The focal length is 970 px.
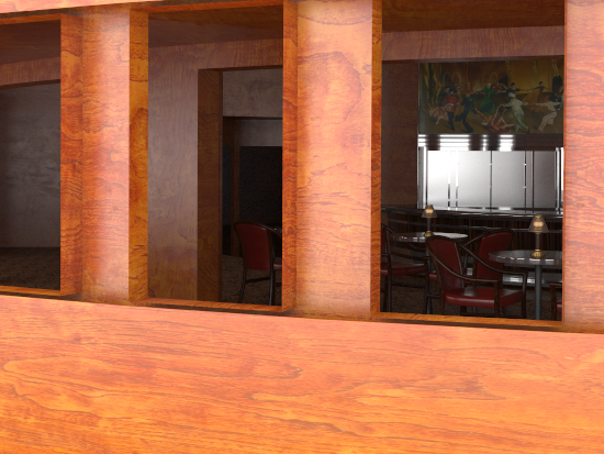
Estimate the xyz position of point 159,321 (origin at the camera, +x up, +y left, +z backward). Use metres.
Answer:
(-0.45, 0.68, -4.73)

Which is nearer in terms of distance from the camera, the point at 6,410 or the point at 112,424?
the point at 112,424

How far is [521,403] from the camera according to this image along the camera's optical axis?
4.09 metres

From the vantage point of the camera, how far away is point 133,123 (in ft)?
15.9

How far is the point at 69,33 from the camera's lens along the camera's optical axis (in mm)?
5032

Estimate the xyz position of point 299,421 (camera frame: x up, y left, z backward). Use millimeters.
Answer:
(-874, 10, -4446)

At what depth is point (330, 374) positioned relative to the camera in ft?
14.4

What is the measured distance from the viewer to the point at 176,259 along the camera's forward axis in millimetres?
8025

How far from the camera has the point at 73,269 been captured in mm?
5134

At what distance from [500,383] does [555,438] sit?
12.3 inches

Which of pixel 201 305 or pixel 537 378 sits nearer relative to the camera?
pixel 537 378

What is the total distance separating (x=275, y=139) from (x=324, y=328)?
1238 cm

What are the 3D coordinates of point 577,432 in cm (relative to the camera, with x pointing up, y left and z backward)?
(-85, -114, -402)

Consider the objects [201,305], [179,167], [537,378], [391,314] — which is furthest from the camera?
[179,167]

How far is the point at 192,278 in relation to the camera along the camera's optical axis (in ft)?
26.0

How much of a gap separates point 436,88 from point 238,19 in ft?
32.6

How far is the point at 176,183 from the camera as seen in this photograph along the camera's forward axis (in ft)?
26.2

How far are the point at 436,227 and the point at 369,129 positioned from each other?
10.1 m

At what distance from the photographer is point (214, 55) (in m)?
7.70

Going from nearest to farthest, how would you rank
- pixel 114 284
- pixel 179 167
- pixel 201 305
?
pixel 201 305 → pixel 114 284 → pixel 179 167

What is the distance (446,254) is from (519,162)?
981 cm

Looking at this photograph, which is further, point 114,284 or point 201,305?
point 114,284

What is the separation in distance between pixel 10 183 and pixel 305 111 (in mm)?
11496
